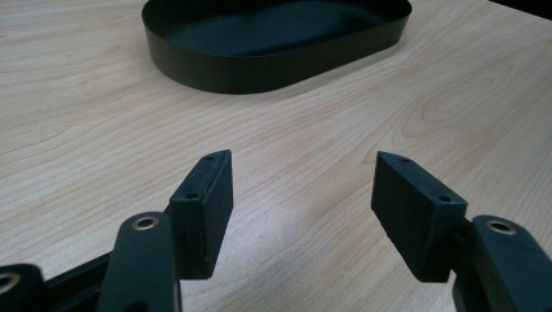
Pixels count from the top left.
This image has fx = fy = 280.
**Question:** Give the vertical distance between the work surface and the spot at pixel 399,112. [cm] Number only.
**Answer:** 0.0

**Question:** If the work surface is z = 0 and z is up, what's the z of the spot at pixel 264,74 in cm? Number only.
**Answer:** 1.6

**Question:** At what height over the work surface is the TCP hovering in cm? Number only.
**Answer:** 4.2

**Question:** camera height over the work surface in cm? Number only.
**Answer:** 12.9

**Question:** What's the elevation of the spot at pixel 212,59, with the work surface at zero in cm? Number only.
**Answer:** 2.8

